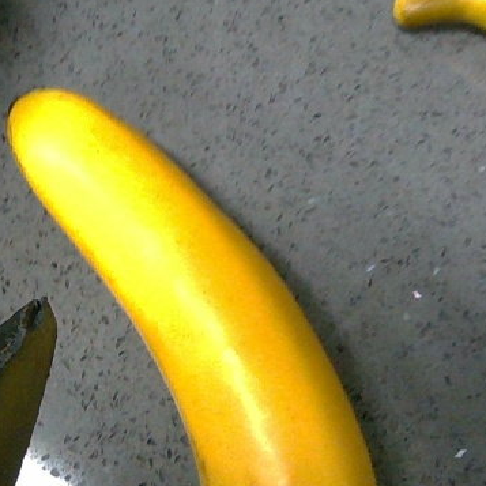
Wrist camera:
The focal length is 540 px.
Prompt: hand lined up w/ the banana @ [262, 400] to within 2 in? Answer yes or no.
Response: yes

